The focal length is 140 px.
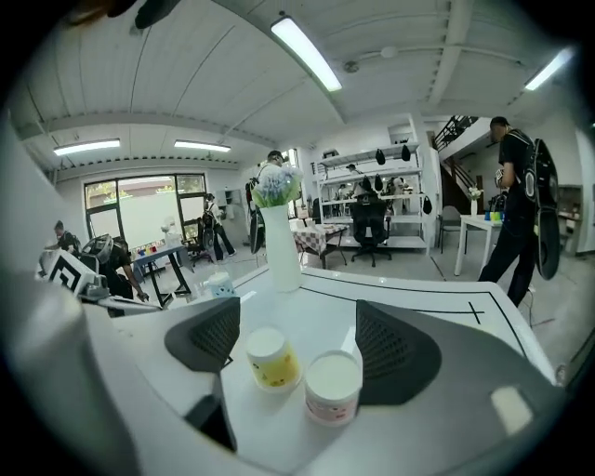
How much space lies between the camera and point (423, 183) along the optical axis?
1989 mm

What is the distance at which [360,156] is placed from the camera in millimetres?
2458

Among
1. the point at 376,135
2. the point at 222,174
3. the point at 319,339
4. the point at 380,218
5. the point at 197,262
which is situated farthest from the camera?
the point at 376,135

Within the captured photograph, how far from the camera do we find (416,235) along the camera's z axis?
2.45m

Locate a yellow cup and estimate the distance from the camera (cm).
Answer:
[272, 359], 12.4 cm

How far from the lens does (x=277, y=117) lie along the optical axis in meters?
2.42

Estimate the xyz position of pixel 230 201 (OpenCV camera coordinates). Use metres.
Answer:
(-2.116, -0.961, 4.097)

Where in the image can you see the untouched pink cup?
[333,385]

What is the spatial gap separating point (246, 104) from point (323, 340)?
9.965 feet

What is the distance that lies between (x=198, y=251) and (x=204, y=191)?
210.1 cm

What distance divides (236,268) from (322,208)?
2.11m

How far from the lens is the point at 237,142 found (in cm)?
311.6

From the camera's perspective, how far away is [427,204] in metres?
1.73

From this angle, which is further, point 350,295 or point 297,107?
point 297,107

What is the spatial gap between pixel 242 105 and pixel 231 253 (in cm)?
331.1

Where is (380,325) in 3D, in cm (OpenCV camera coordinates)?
(5.0, 5.7, 6.9)

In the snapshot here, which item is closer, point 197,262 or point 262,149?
point 197,262

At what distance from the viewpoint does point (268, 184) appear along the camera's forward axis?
1.011 feet

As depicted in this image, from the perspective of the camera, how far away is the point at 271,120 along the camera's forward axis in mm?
2496
